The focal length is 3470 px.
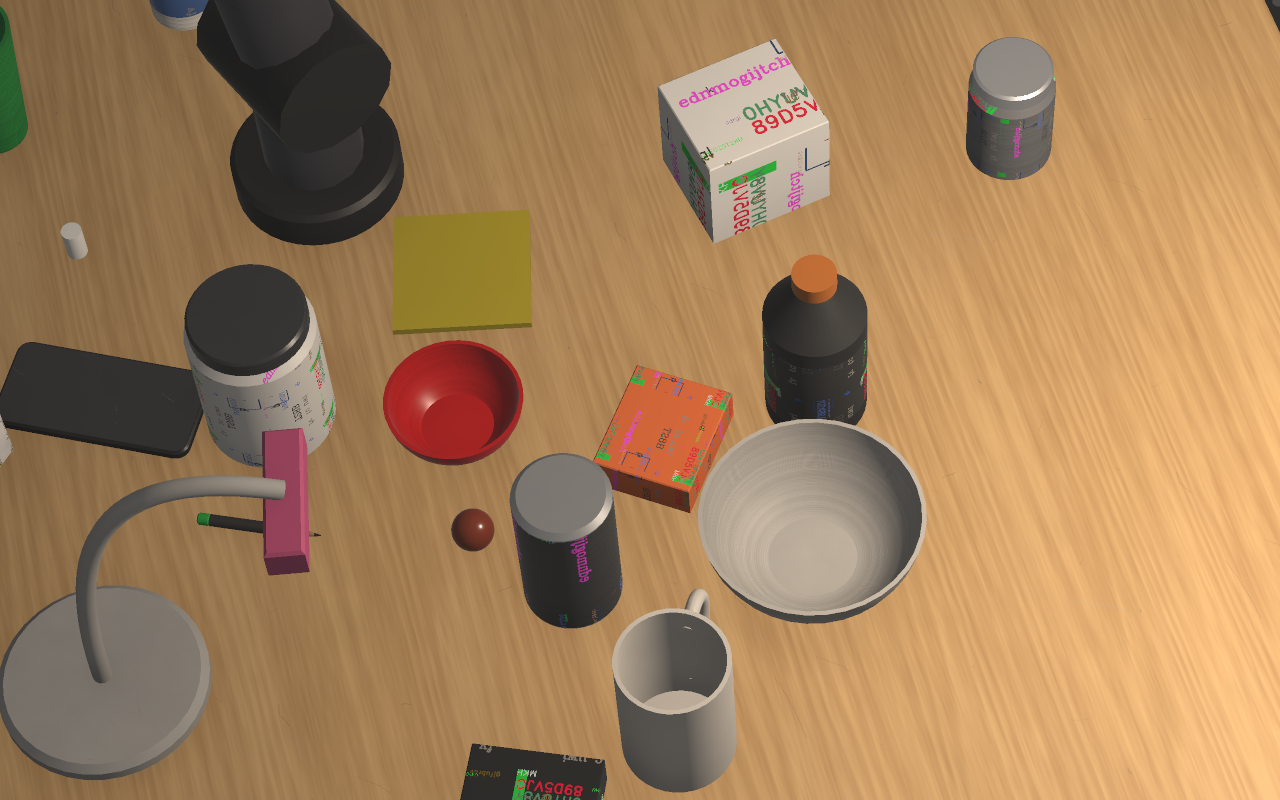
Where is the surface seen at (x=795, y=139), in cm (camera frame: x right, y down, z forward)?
(10.8, -18.0, 240.1)

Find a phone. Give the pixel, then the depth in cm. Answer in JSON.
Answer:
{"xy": [101, 400], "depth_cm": 240.3}

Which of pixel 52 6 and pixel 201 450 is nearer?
pixel 201 450

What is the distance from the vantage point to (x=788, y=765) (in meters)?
2.234

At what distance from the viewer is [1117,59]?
8.296 ft

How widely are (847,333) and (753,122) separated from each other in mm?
204

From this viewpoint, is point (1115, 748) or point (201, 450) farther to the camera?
point (201, 450)

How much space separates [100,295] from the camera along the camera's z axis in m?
2.461

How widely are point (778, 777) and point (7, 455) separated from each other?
0.585 metres

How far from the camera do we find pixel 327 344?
242.9 centimetres

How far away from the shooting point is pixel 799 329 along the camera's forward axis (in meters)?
2.272

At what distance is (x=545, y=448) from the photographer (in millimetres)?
2374

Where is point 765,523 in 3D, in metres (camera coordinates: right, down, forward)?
(0.084, 0.083, 2.325)

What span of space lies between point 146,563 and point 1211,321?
2.457 ft

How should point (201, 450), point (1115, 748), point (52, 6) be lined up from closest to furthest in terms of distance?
point (1115, 748), point (201, 450), point (52, 6)

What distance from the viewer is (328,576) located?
232.8 cm

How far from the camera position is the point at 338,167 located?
244.7 cm

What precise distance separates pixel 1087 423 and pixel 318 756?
0.567 m

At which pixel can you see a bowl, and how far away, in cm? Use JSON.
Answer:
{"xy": [812, 520], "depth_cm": 232.7}
